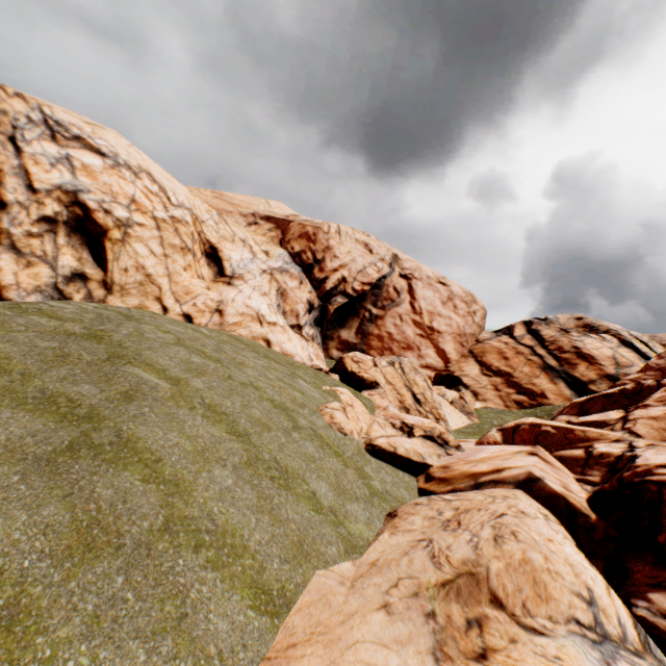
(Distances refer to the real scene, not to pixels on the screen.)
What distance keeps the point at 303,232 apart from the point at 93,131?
59.7 ft

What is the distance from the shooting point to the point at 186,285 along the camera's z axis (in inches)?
906

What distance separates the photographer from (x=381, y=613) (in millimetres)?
6129

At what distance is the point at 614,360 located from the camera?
107ft

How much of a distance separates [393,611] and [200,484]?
16.2 ft

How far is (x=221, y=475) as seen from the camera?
8.61 metres

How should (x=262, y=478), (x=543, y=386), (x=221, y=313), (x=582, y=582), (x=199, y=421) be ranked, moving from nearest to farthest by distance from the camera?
(x=582, y=582) → (x=262, y=478) → (x=199, y=421) → (x=221, y=313) → (x=543, y=386)

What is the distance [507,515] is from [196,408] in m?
9.13

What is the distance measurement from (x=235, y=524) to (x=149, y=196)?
20.9m

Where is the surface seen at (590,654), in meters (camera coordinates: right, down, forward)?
(4.17, 5.20, 5.39)

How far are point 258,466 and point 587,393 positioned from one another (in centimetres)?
3309

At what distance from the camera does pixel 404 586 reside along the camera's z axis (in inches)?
259

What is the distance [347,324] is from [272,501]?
28.4 metres

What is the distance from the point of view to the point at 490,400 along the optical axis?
3297 cm

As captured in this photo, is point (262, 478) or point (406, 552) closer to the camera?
point (406, 552)

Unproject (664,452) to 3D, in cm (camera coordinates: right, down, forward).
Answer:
(1062, 382, 1067)

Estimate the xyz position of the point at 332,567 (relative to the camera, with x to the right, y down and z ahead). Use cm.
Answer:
(-1, 546, 775)

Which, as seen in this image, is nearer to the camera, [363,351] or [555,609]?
[555,609]

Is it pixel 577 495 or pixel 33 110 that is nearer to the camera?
pixel 577 495

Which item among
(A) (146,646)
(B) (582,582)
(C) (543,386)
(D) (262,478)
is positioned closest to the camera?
(A) (146,646)

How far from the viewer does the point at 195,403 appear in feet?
35.9

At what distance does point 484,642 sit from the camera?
563cm

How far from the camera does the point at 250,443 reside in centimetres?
1038
